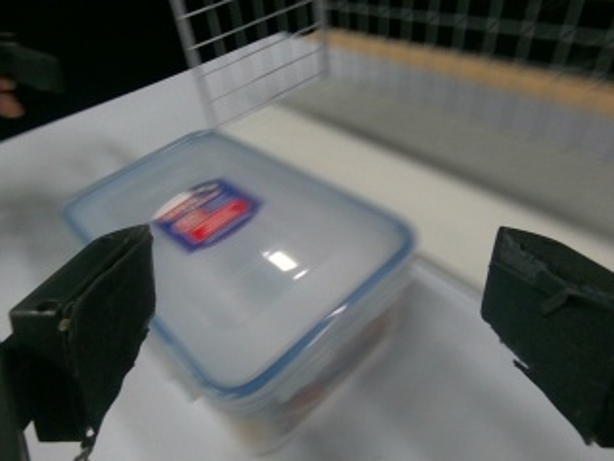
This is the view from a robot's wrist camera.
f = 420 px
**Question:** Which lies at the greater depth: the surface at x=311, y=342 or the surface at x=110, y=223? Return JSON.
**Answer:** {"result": "surface at x=110, y=223"}

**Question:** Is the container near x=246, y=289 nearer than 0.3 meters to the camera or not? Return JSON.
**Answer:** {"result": true}

